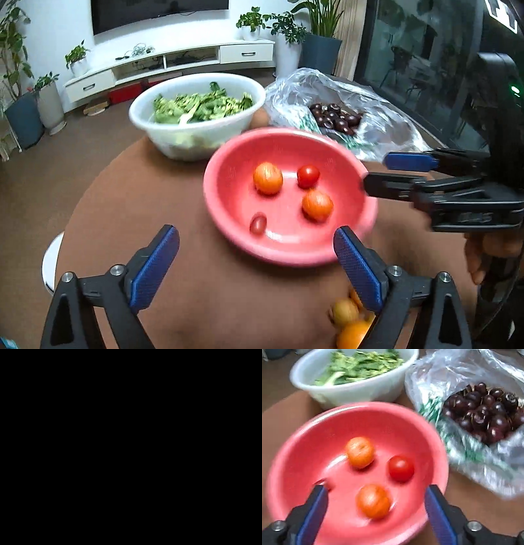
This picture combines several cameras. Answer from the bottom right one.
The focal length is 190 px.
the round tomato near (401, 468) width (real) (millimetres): 30
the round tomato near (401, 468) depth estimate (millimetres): 215
